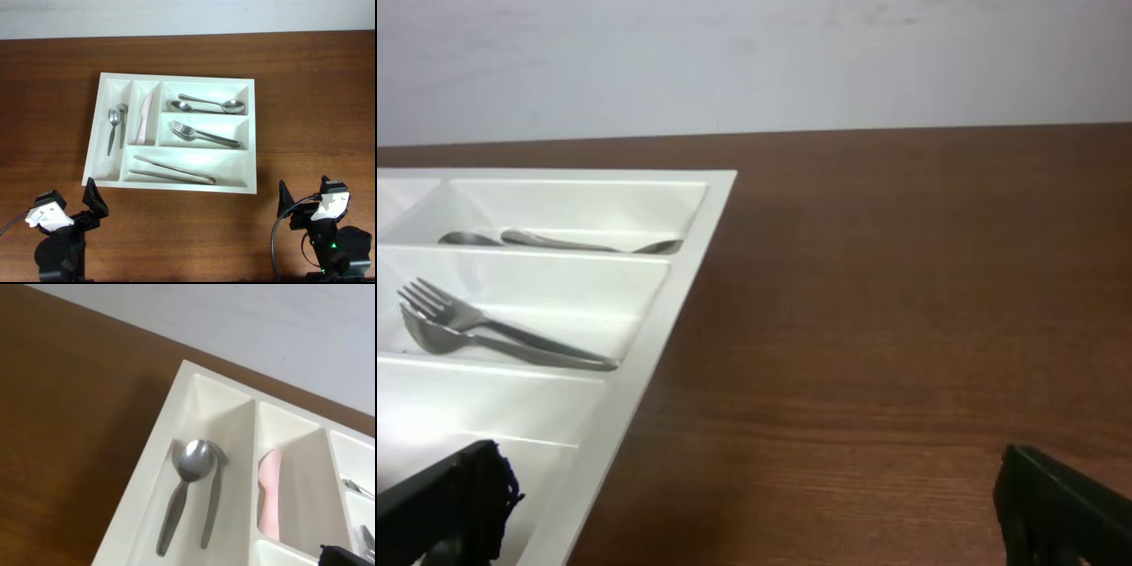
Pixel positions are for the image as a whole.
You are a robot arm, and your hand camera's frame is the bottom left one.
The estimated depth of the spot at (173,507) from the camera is 330 millimetres.
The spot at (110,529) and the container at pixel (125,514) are 14 millimetres apart.
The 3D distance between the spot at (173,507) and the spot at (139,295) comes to 364 millimetres.
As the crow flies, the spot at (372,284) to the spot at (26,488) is 505 millimetres.
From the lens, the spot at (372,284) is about 543 millimetres away.
